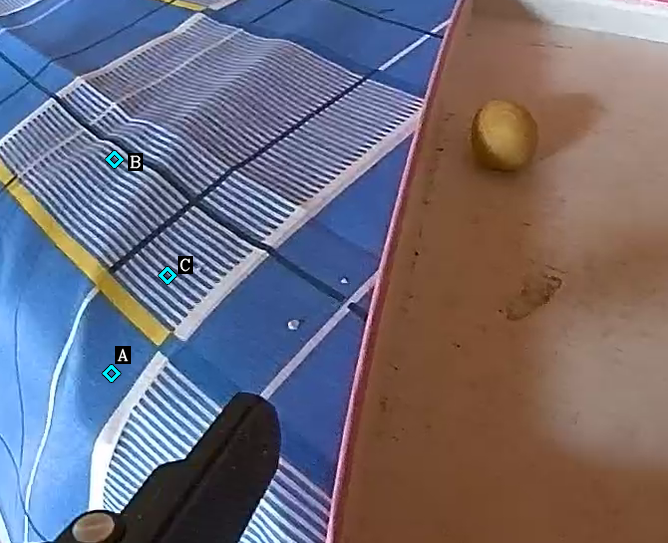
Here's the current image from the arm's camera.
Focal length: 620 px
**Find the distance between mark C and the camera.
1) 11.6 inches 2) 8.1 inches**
2) 8.1 inches

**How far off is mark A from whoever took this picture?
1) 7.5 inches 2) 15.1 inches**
1) 7.5 inches

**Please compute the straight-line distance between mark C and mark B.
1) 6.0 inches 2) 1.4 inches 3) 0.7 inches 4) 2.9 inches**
4) 2.9 inches

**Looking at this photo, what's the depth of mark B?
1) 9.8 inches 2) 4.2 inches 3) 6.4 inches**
1) 9.8 inches

